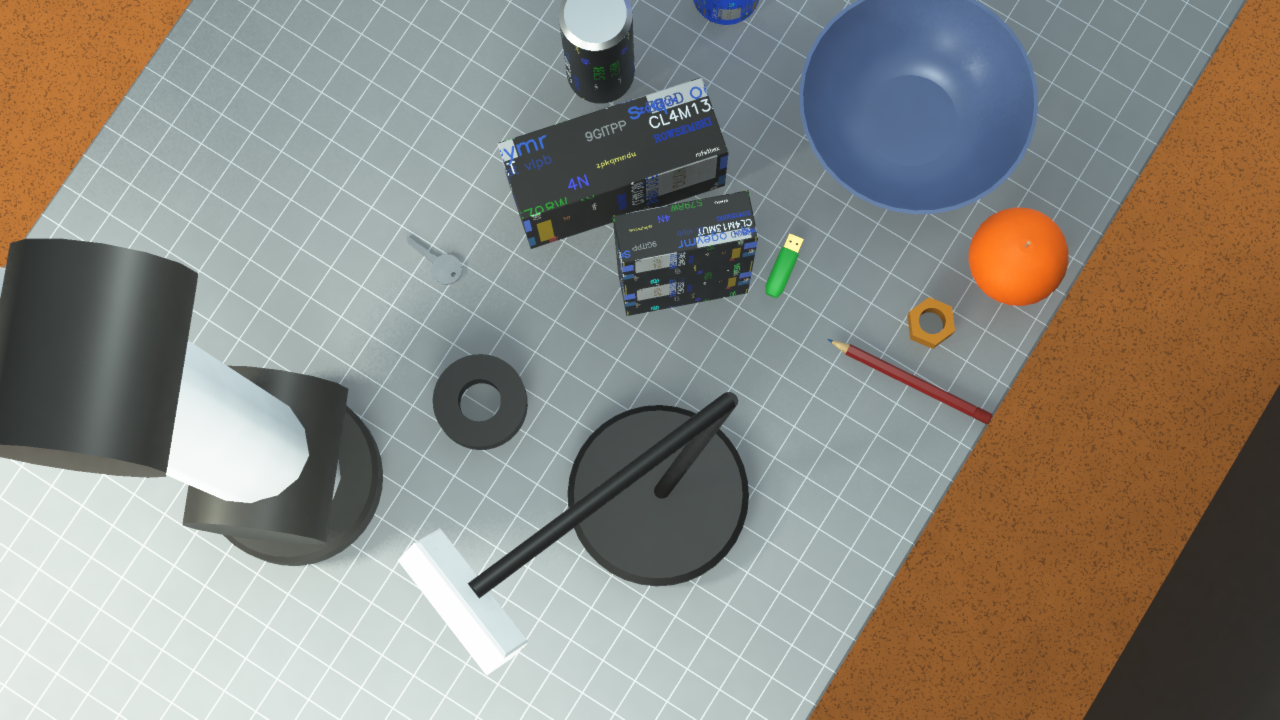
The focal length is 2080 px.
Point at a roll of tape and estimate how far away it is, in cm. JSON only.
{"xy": [467, 378], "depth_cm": 156.0}
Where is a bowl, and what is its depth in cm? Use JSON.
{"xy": [918, 102], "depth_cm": 161.1}
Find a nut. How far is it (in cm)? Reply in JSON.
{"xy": [938, 310], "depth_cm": 157.1}
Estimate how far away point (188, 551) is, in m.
1.558
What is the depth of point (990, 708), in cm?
243.0
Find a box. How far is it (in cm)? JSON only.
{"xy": [685, 252], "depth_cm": 141.7}
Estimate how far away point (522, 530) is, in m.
1.558
